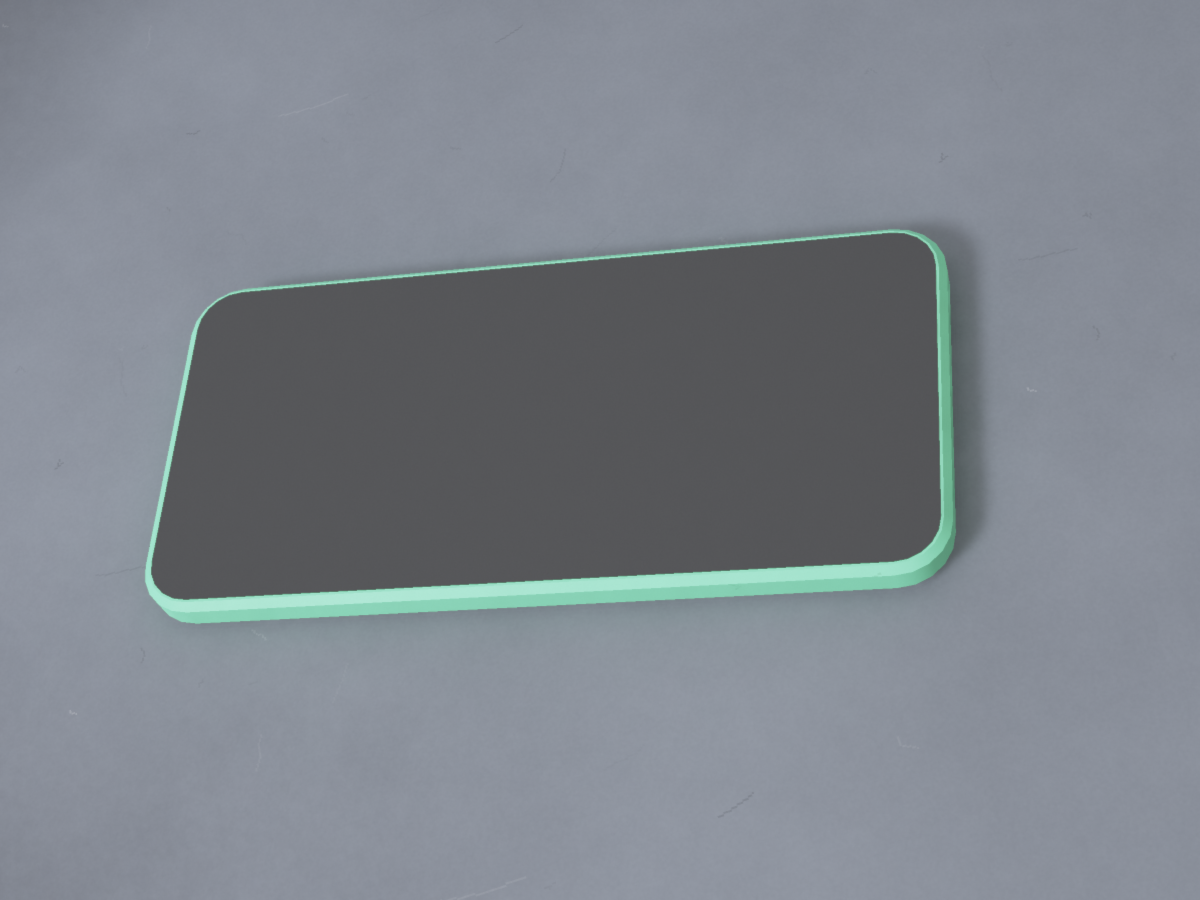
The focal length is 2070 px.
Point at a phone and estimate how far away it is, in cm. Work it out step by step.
Position in the image: (565, 434)
Edges: (170, 445), (952, 405)
Size in the image = sqrt((952 - 170)^2 + (445 - 405)^2) = 783 px
Real size: about 16.0 cm
Depth = focal length * real size / size in the image = 2070 * 16.0 / 783 = 42.3 cm
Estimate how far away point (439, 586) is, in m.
0.395
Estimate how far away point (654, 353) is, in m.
0.410
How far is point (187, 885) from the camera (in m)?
0.385
